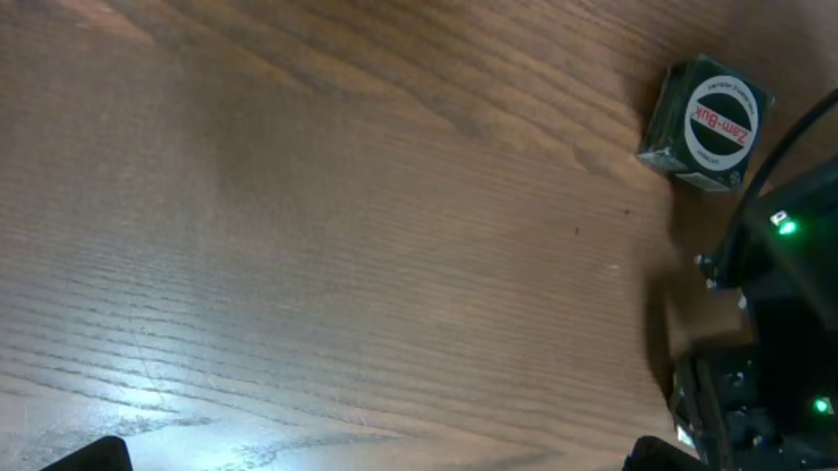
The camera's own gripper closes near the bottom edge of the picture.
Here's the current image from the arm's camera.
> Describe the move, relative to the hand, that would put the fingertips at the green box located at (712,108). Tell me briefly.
Head 20.4 cm right, 3.4 cm up and 25.3 cm forward.
